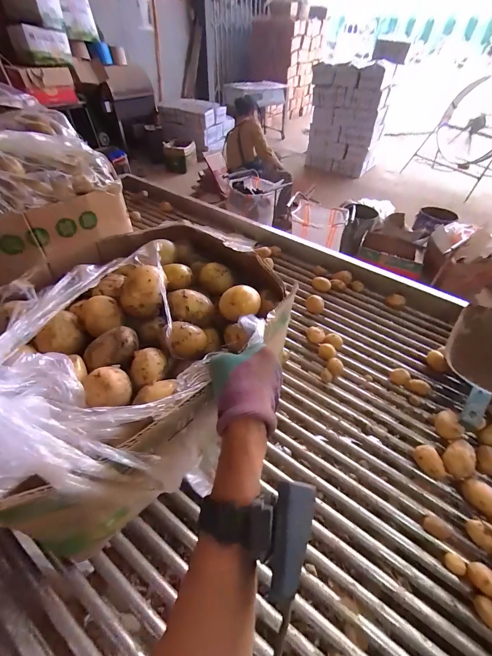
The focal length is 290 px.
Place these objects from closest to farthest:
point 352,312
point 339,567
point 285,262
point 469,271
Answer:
1. point 339,567
2. point 352,312
3. point 285,262
4. point 469,271

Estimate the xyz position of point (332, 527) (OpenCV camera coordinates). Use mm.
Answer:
(137, 313, 458)

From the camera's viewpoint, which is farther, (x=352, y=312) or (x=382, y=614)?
(x=352, y=312)

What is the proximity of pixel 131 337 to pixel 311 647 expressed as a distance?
0.453 metres

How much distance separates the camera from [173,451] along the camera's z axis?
11.41 inches

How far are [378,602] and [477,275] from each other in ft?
6.975

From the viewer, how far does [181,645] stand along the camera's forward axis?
0.196 m

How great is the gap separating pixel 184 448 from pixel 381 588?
37.3 cm

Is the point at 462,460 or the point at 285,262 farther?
the point at 285,262

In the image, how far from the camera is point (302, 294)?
2.684ft

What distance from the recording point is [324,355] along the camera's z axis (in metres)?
0.672

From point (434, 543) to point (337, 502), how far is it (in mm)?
147

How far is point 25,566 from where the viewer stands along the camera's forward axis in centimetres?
39.4

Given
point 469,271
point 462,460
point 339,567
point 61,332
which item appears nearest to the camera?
point 61,332

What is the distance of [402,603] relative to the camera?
40.2 cm

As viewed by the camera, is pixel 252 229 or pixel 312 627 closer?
pixel 312 627

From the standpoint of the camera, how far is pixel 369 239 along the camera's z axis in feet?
7.618

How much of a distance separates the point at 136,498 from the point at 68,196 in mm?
529

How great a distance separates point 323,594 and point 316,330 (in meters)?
0.467

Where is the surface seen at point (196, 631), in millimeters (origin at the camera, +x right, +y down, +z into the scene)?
(-33, 206, 198)

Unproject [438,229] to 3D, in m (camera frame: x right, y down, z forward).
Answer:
(1.482, -0.761, 2.250)

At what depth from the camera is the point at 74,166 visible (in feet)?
1.790

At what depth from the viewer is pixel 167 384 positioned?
32.5 cm
